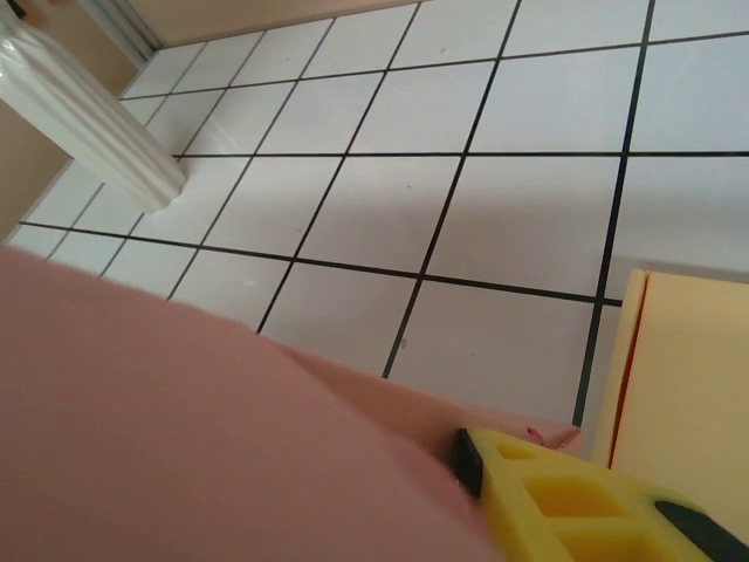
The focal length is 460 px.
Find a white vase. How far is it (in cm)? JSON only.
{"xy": [45, 84], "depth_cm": 32.6}
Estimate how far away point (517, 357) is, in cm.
23.6
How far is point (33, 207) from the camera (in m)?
0.533
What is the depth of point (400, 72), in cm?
39.8
